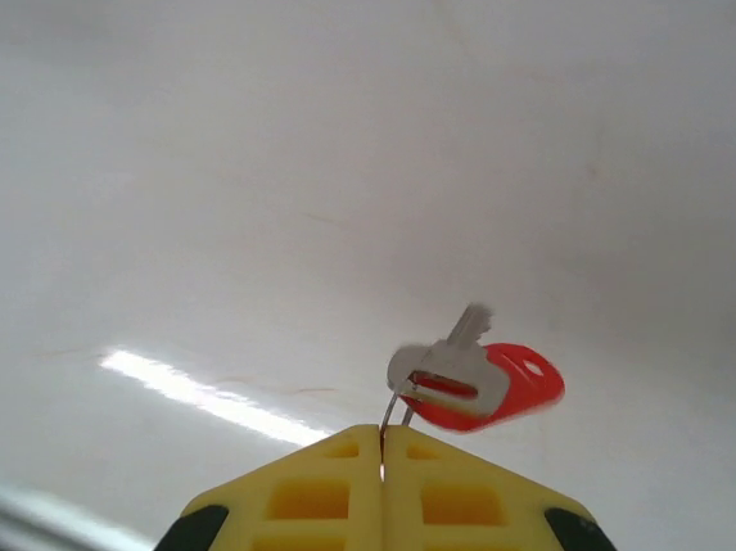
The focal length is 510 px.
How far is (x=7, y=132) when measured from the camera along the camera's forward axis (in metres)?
0.202

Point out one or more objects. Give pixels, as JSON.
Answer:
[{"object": "red-headed key", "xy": [483, 382]}]

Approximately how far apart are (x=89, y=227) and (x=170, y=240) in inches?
1.34

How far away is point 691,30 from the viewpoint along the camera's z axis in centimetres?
17.0

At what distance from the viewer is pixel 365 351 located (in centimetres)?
18.9

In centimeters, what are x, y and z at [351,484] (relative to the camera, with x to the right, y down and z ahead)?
(-0.2, 2.9, 7.0)

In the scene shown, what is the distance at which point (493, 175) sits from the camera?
0.592 feet

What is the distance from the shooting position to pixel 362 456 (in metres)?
0.079

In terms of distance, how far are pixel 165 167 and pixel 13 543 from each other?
169 millimetres

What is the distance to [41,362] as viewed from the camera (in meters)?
0.206

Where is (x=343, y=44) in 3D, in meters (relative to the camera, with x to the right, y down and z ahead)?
(-0.009, -0.085, 0.184)

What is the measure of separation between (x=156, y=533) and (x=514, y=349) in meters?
0.160

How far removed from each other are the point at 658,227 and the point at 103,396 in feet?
0.722

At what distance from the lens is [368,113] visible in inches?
7.26

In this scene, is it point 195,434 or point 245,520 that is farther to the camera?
point 195,434

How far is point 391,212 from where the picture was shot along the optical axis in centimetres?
18.5

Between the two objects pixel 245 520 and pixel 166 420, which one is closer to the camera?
pixel 245 520
